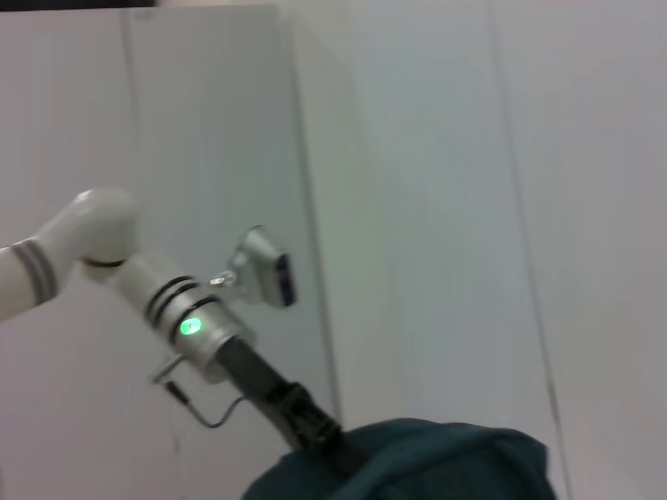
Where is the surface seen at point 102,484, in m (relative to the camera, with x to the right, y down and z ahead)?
(-0.520, 0.510, 1.393)

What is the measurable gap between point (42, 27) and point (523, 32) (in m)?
1.138

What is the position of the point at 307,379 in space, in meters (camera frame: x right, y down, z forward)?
(-0.074, 0.290, 1.429)

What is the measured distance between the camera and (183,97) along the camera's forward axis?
140.6cm

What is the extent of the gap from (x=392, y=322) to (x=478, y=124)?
38.4 centimetres

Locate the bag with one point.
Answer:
(417, 464)

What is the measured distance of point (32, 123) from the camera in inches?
54.15

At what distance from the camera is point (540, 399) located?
27.14 inches

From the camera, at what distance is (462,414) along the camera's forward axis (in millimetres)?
837

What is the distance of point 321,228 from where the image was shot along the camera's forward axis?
121.2 centimetres

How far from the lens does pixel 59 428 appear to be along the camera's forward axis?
4.518ft

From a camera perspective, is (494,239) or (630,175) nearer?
(630,175)

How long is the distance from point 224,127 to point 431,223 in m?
0.729

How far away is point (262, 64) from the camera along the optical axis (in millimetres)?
1417

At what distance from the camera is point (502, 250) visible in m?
0.710

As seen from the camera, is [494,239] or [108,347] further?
[108,347]

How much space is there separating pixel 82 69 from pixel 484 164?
3.371ft
